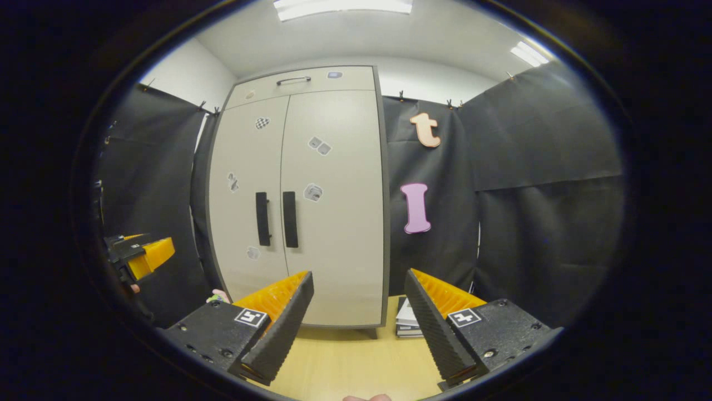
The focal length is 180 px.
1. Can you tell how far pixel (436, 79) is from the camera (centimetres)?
103.3 centimetres
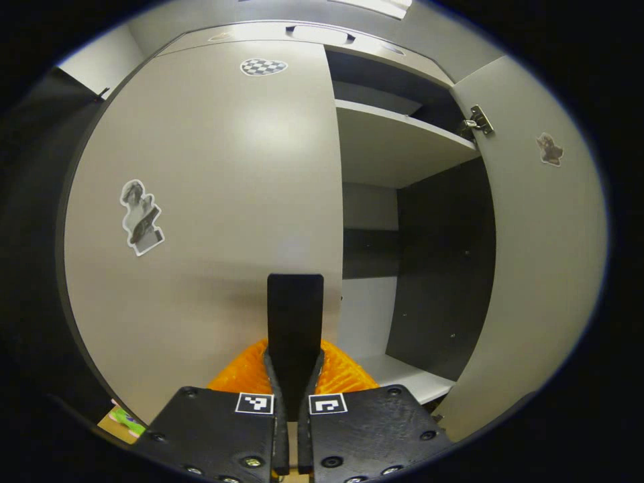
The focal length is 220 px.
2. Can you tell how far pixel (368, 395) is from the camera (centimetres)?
6.2 centimetres
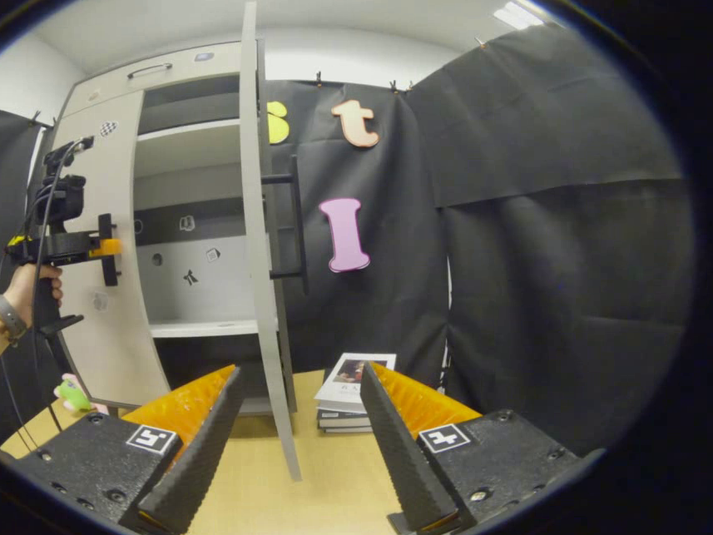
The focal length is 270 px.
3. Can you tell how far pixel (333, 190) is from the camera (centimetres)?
100.9 centimetres
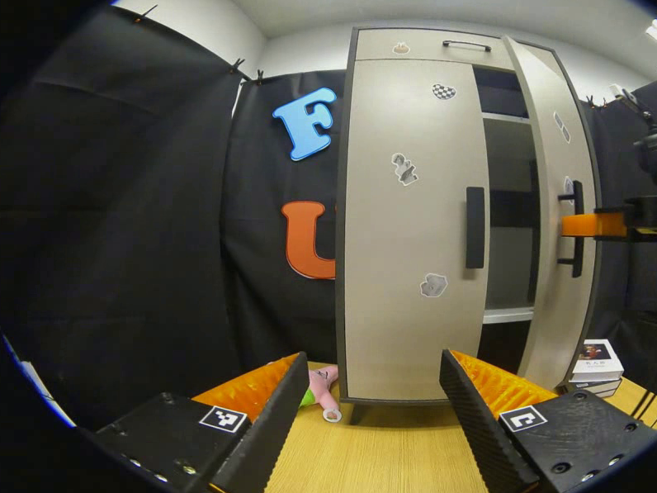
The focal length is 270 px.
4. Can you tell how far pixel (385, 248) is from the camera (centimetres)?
41.8 centimetres
